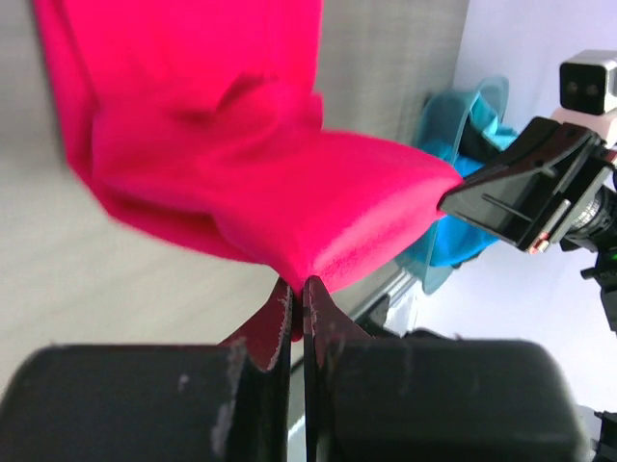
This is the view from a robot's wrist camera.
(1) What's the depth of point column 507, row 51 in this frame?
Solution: about 62.6cm
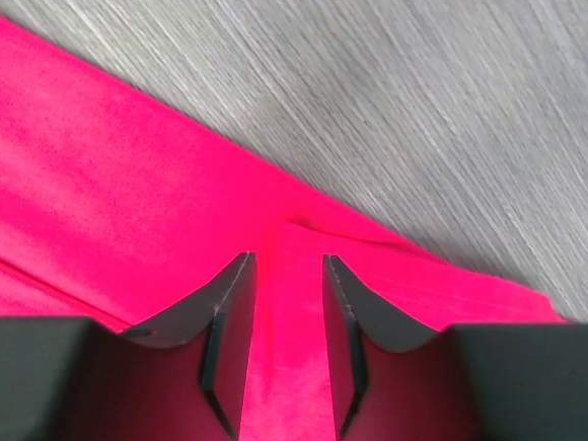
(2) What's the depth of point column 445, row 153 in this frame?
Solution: about 20.8cm
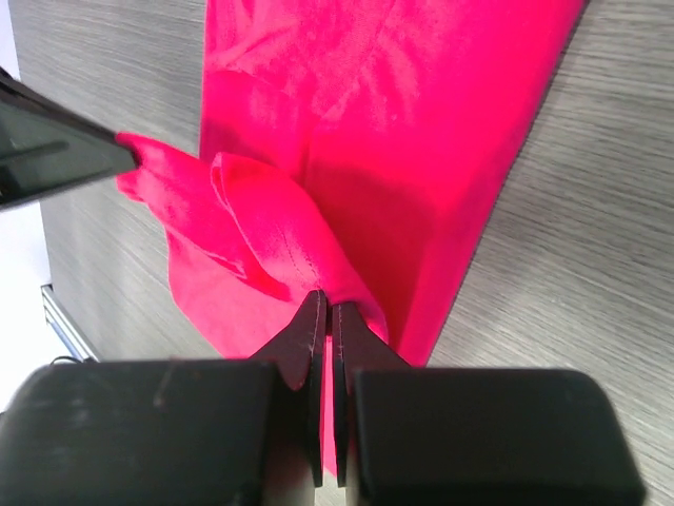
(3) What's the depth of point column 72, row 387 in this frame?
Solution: about 3.4cm
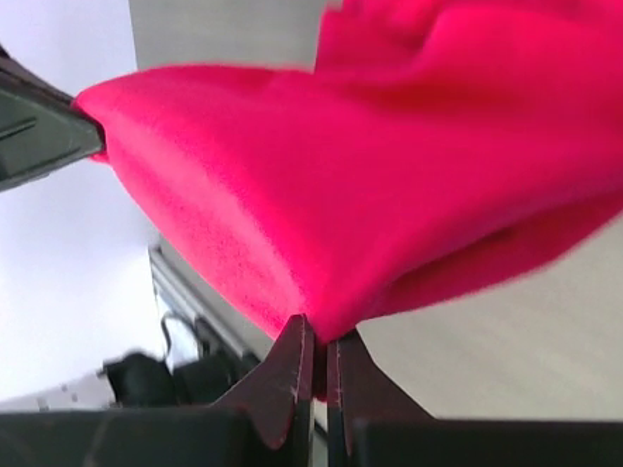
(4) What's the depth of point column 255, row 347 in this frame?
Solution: about 60.4cm
